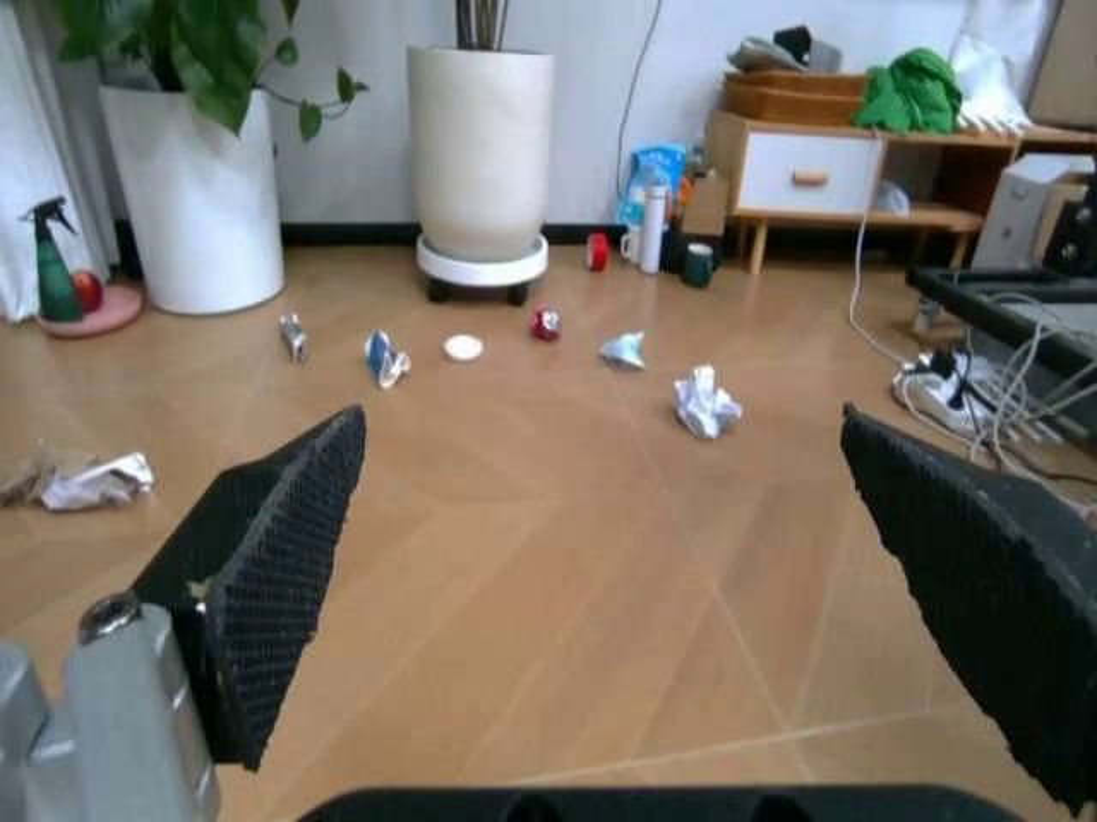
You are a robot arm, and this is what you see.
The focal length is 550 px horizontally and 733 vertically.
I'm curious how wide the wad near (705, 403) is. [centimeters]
approximately 11.4 centimeters

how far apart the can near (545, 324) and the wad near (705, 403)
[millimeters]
approximately 443 millimeters

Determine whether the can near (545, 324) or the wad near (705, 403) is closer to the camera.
the wad

